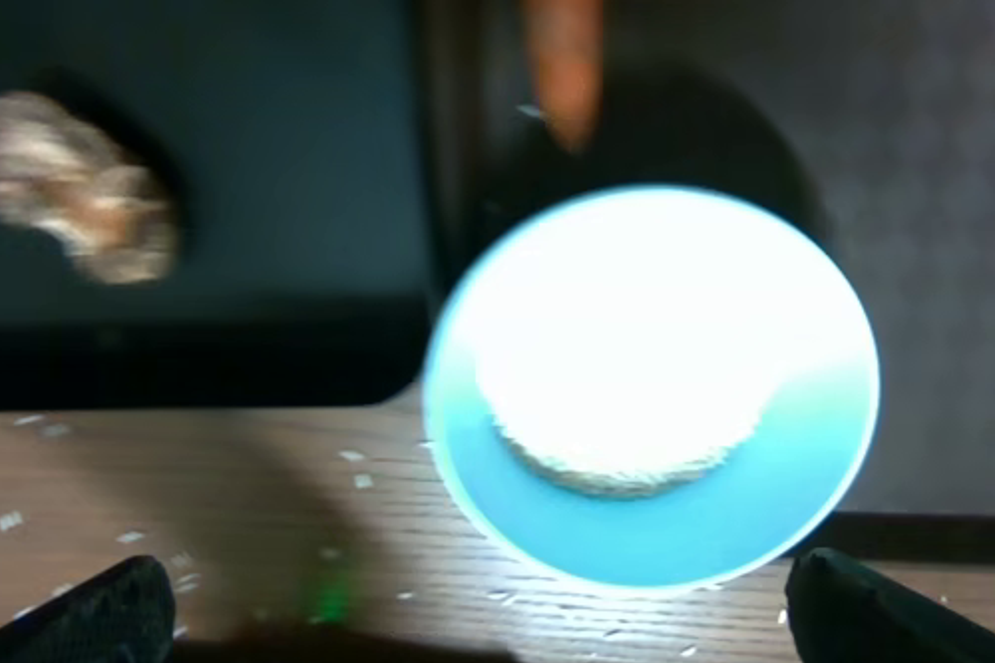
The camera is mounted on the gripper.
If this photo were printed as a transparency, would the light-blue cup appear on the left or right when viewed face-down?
Left.
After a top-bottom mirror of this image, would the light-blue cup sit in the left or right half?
Right.
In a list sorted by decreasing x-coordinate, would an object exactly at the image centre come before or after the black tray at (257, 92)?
Before.
